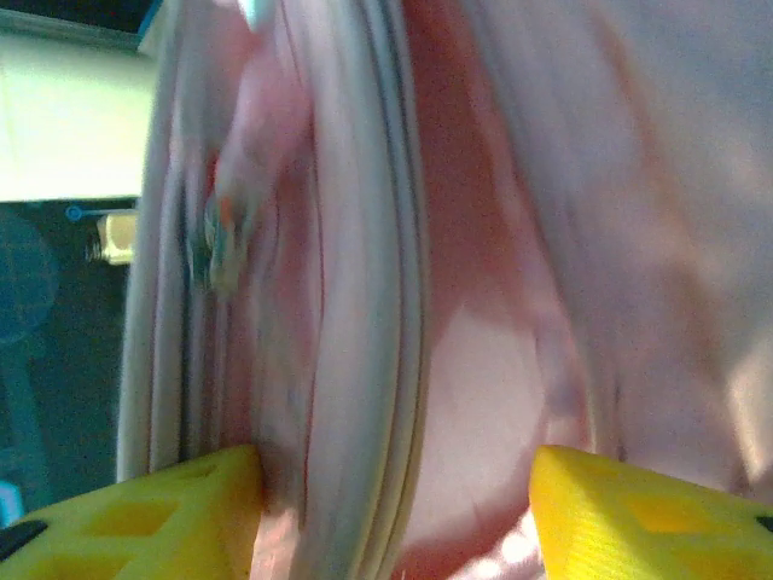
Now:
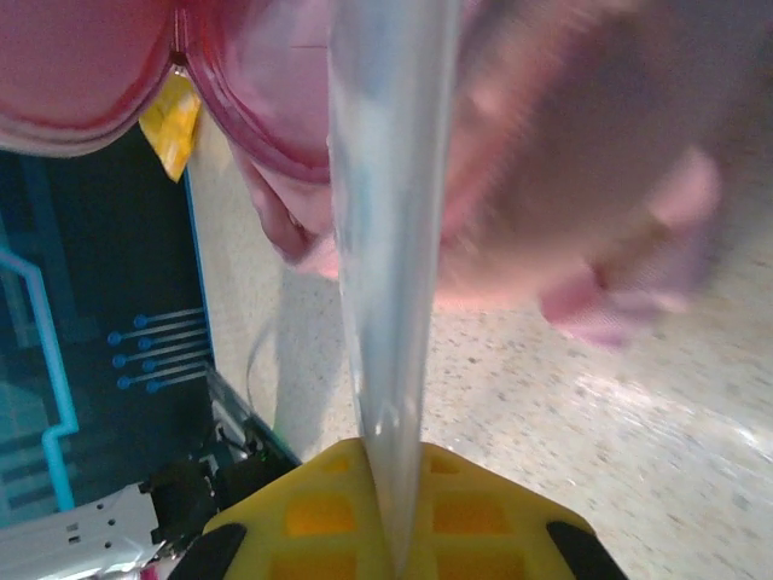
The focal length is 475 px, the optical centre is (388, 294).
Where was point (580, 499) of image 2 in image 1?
out of view
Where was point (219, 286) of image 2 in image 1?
hidden
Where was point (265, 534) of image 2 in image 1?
on the gripper
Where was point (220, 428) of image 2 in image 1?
out of view
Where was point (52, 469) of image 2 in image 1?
out of view
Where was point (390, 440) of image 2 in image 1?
moved
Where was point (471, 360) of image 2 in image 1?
out of view
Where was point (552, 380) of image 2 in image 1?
out of view
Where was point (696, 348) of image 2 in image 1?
out of view
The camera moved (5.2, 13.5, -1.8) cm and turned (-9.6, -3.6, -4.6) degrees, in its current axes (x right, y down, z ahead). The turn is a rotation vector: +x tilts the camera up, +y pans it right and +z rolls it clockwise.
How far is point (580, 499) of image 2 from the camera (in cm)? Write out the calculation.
In image 1: out of view, so can't triangulate
Depth by eye ≈ 20.2 cm
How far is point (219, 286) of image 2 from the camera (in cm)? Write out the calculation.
In image 1: hidden, so can't triangulate
Depth by eye ≈ 63.7 cm
